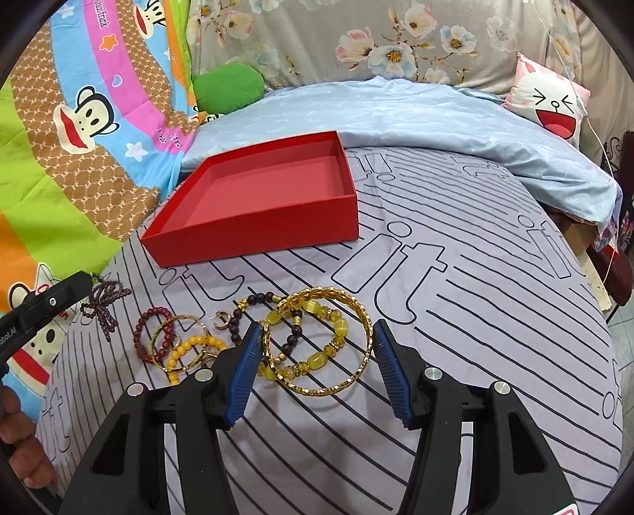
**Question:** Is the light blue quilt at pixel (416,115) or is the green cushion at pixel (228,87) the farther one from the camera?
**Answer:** green cushion

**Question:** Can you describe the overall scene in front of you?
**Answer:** I'm looking at a bed with a grey, line-patterned sheet, where several bracelets and bangles lie near an empty red box. Behind them are a light blue quilt, floral fabric, a green cushion and a cushion with a cartoon face, and a colourful cartoon-print cloth is on the left. My two black gripper jaws with blue pads reach in from the bottom.

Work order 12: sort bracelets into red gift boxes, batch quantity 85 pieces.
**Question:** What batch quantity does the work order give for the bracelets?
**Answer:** The work order gives a batch quantity of 85 pieces.

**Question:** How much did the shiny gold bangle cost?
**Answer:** Can't tell from the photo.

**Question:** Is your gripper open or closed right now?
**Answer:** My gripper is open, with a gap between its two jaws.

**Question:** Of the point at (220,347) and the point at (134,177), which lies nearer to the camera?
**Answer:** point at (220,347)

